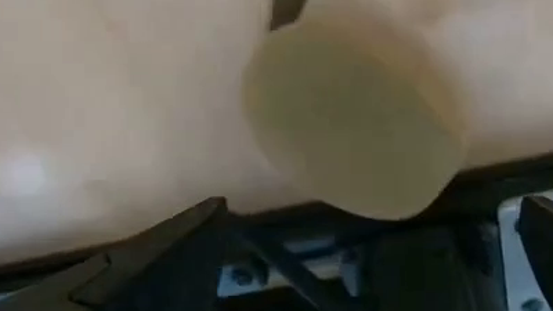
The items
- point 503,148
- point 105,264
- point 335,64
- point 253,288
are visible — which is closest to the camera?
point 105,264

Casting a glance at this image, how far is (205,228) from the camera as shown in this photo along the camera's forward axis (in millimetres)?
93

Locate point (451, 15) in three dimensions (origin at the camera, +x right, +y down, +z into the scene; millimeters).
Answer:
(54, -43, 131)

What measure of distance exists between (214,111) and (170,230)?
83 millimetres

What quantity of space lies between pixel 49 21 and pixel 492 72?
0.480 ft

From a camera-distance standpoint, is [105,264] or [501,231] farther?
[501,231]

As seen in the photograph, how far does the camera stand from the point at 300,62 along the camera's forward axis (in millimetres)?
140

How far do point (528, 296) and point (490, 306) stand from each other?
25mm

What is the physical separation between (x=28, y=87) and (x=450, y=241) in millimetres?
165

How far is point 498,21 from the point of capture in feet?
0.427

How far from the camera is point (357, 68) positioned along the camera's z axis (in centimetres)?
13.6

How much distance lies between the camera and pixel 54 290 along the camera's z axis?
0.219 feet

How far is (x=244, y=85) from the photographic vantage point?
15.3cm

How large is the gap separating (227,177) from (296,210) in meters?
0.032

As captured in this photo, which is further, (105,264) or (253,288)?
(253,288)

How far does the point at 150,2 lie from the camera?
5.64 inches

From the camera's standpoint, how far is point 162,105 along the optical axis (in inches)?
6.59

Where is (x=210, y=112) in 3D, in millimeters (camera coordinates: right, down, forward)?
(-23, -16, 166)

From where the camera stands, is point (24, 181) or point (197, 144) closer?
point (197, 144)

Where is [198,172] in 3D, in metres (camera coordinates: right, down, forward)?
(-0.031, 0.006, 0.186)

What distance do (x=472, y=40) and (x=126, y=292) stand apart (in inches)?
4.78

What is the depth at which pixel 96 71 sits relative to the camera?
162 mm

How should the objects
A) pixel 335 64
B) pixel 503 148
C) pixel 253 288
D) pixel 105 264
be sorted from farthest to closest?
pixel 253 288 > pixel 503 148 > pixel 335 64 > pixel 105 264
